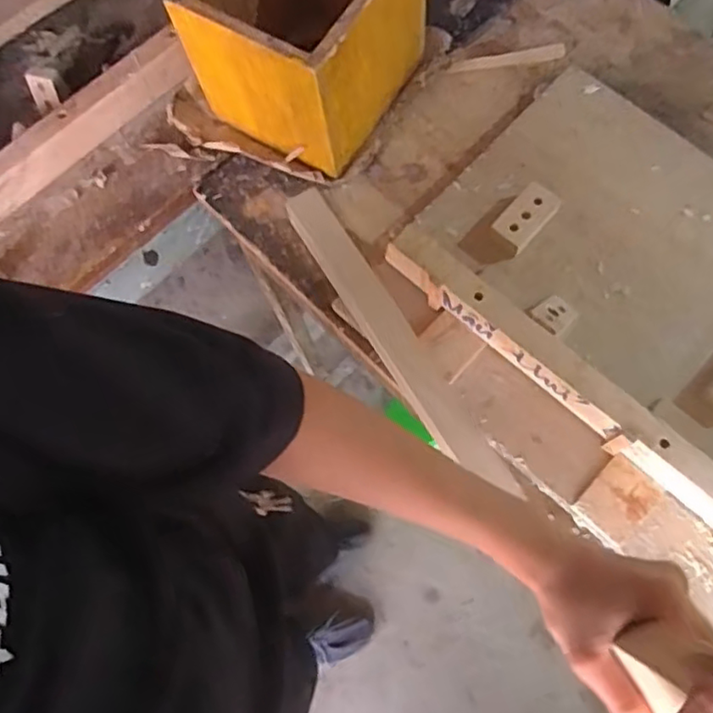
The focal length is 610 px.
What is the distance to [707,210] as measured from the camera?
0.670 meters

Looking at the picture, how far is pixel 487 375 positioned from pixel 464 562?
0.840 metres

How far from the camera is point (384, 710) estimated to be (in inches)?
49.60

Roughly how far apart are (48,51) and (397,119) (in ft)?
1.632

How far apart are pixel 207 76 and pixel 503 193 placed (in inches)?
14.14

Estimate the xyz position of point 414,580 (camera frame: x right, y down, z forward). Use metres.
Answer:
(0.130, 0.501, 1.337)

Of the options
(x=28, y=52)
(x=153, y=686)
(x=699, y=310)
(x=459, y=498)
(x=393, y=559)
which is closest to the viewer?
(x=153, y=686)

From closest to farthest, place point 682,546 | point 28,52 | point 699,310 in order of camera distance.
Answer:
point 682,546, point 699,310, point 28,52

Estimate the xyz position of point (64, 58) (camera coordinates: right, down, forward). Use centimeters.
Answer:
(-38.9, -39.7, 86.8)

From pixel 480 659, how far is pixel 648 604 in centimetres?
107.6

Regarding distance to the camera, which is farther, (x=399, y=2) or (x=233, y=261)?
(x=233, y=261)

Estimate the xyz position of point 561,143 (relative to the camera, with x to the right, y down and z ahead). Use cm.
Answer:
(24.0, -24.7, 71.0)

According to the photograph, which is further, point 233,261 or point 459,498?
point 233,261

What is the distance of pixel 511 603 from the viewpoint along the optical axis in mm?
1298

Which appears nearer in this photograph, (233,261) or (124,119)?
(124,119)

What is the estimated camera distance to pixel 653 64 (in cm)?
79.4

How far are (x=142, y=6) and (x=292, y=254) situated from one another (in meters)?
0.451

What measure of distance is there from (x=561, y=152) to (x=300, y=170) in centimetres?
30.7

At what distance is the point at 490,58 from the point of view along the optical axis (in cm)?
80.2

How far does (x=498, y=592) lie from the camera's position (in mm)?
1305

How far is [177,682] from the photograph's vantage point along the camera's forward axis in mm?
331

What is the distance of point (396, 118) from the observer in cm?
77.1

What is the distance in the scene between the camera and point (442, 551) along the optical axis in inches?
52.68
